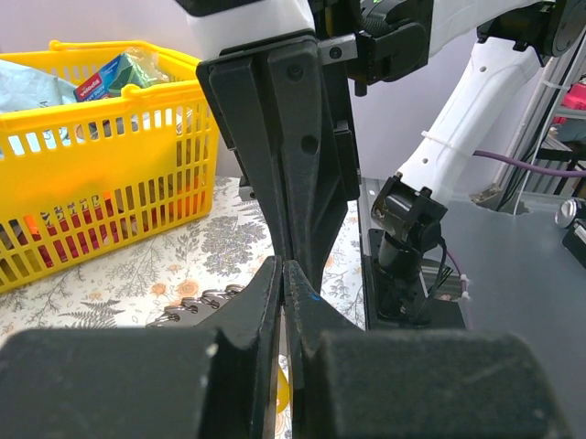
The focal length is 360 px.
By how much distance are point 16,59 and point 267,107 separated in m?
0.62

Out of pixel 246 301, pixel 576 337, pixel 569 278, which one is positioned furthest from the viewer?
pixel 569 278

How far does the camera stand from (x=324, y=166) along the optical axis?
0.640ft

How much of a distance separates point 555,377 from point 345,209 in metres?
0.39

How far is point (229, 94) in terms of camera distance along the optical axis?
16.5cm

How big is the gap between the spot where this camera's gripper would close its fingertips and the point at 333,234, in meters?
0.07

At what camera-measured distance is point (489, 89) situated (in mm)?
402

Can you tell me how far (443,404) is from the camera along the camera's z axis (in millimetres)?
29

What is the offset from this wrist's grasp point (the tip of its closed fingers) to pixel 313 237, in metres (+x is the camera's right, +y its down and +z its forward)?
(0.015, -0.011, 0.034)

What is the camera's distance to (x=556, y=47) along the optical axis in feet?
1.25

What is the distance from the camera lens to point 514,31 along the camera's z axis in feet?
1.28

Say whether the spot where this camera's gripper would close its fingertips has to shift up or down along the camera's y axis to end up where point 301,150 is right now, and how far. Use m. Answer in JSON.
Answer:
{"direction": "up", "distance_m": 0.052}

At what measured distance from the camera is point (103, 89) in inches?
22.74

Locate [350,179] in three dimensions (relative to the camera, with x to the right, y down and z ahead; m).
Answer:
(0.038, -0.026, 0.213)

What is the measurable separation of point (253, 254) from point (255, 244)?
0.03m

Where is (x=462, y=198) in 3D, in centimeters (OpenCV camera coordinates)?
(37.2, -5.0, 75.1)

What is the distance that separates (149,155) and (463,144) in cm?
40.2

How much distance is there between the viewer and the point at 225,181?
0.75m

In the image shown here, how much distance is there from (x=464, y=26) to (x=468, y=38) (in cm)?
38.0

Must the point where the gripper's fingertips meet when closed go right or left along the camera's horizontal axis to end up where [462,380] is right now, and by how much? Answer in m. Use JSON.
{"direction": "right", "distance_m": 0.017}

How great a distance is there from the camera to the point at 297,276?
118 millimetres

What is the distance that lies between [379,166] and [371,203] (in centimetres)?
10.6

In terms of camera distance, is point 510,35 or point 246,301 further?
point 510,35

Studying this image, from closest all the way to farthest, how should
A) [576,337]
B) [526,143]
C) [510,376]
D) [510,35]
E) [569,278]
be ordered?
[510,376]
[510,35]
[576,337]
[569,278]
[526,143]

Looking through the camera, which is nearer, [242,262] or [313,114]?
[313,114]

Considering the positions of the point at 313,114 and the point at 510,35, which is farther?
the point at 510,35

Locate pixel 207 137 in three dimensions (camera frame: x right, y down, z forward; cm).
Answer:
(-11.8, -12.9, 54.2)
